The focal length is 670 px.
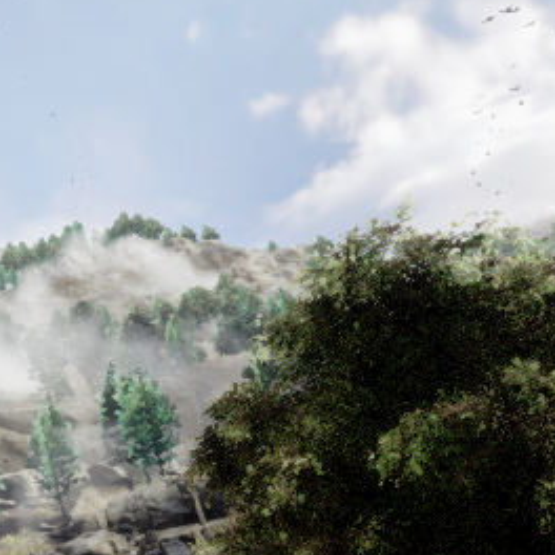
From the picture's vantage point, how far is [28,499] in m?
70.6

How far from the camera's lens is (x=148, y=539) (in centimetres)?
3795

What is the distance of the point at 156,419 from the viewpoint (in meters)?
54.4

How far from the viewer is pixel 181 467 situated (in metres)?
75.8

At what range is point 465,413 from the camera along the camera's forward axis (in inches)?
273

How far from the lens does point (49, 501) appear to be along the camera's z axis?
6858 centimetres

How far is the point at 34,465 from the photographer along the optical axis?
183ft

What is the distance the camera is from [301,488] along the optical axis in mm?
11185
